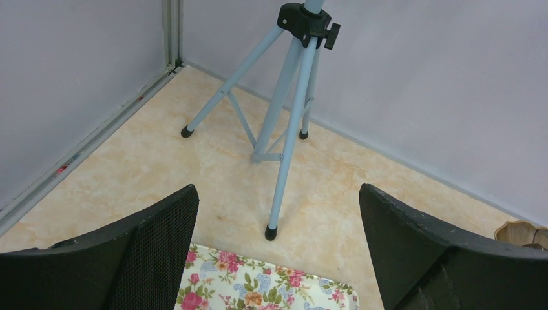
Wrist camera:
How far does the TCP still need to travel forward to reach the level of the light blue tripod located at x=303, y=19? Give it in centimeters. 22.2 cm
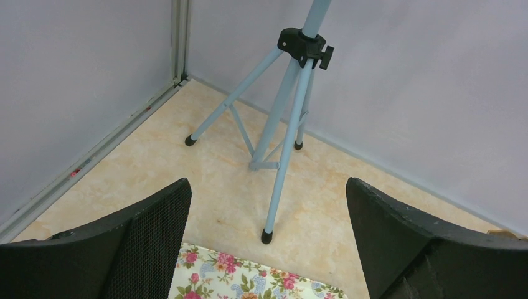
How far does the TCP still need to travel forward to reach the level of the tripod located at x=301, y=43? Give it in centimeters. 22.6 cm
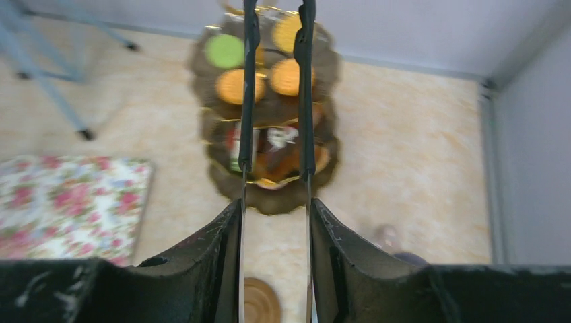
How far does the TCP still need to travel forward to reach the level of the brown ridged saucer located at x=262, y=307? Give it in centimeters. 3.8 cm
